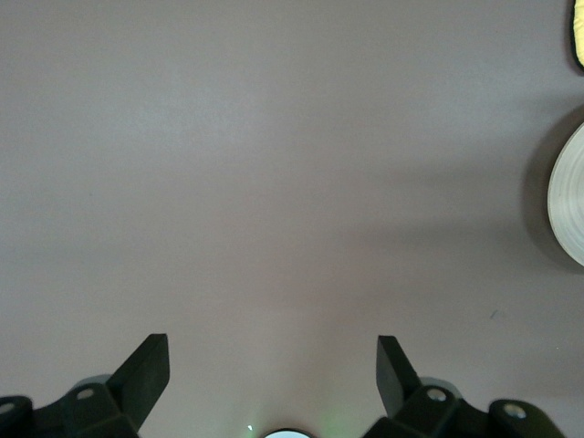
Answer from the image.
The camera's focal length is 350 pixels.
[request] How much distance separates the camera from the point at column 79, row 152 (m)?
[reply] 0.606 meters
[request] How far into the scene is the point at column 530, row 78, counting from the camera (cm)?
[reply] 54.8 centimeters
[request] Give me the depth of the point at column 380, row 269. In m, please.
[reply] 0.627 meters
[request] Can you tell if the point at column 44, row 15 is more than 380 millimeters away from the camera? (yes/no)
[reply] Yes
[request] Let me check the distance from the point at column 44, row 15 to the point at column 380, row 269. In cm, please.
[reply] 69.1 centimeters
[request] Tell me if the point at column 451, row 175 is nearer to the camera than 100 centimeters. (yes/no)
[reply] Yes
